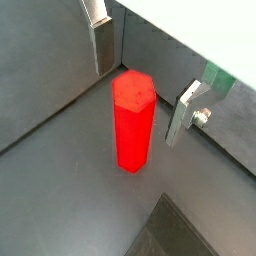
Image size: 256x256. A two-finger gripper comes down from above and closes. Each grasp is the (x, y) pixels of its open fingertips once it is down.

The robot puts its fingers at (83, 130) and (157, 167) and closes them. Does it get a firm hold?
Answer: No

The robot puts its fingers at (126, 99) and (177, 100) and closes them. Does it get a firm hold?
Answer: No

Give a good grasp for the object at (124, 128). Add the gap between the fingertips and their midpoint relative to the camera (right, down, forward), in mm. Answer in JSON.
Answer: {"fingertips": [[104, 112], [161, 117]], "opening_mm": 69, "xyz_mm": [9, -13, 190]}

